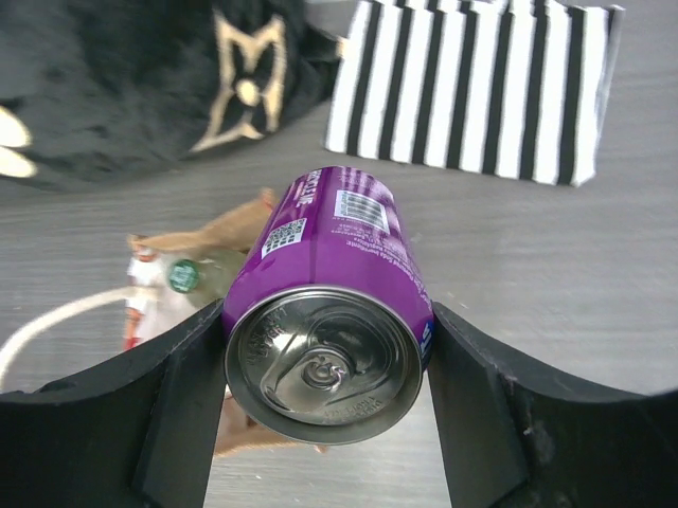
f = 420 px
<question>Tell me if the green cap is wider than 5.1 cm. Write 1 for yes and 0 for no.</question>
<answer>0</answer>
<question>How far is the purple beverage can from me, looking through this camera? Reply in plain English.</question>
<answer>Relative to the camera, the purple beverage can sits at a depth of 11.0 cm.</answer>
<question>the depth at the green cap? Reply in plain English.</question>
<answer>The green cap sits 32.4 cm from the camera.</answer>
